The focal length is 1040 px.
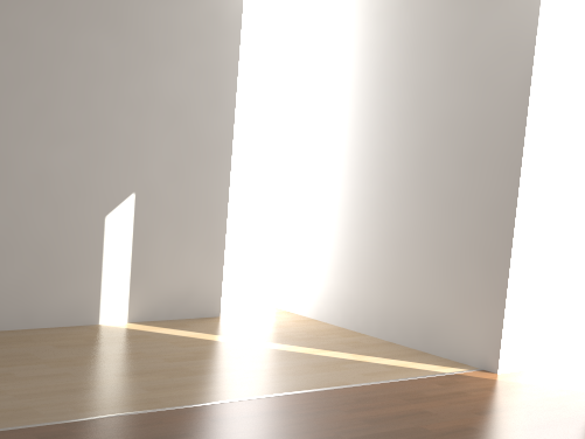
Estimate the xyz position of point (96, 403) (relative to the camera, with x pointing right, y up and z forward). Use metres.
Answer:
(-1.01, -0.94, 5.23)

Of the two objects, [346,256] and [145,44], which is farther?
[346,256]

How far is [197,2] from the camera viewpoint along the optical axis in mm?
7418

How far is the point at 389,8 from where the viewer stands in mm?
7517

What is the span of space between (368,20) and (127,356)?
3.09m

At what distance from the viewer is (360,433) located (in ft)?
16.8

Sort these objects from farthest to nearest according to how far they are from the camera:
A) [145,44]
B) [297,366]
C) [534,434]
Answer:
[145,44] > [297,366] > [534,434]

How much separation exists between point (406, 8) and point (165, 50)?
1.71 metres

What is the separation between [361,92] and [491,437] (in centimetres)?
323

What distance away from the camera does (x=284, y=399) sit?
5.63 metres

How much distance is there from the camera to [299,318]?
8.10 metres

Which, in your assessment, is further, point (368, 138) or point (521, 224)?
point (368, 138)

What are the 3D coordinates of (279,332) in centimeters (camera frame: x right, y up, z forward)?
(-9, -82, 749)

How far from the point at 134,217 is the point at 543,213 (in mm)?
2775

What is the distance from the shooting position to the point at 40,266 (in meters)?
6.86

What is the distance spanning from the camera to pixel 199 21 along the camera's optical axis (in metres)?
7.44

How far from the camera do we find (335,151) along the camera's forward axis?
7938 mm

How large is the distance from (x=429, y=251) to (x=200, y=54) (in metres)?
2.15

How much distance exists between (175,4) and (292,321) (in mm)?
2513

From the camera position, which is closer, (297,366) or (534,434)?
(534,434)

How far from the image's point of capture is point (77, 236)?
7011 mm

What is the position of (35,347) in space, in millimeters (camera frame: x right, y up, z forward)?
(-1602, -796, 6347)

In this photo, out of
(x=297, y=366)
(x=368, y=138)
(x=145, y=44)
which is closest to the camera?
(x=297, y=366)
